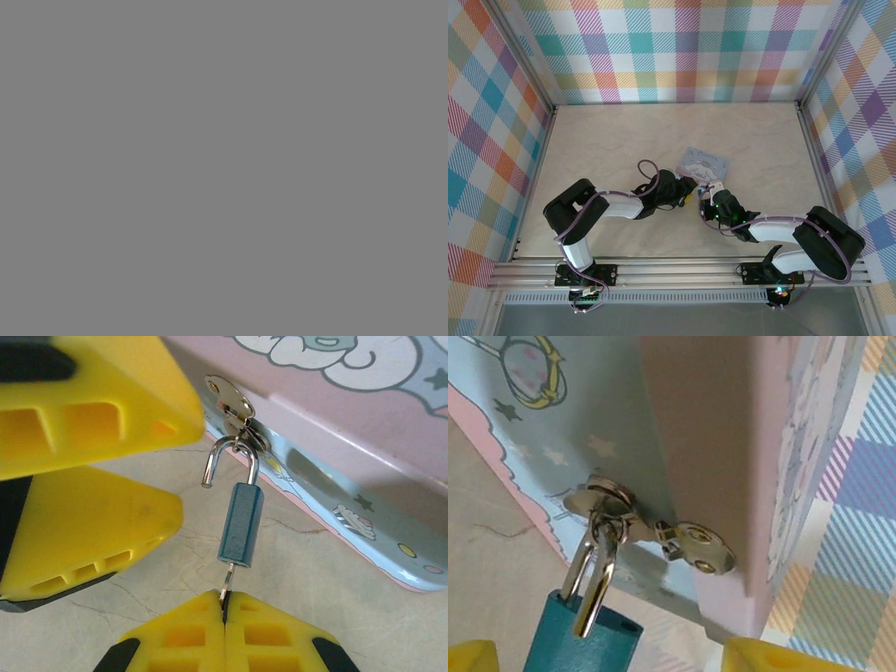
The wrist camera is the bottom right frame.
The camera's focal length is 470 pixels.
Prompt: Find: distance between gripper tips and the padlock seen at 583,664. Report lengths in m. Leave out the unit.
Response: 0.019

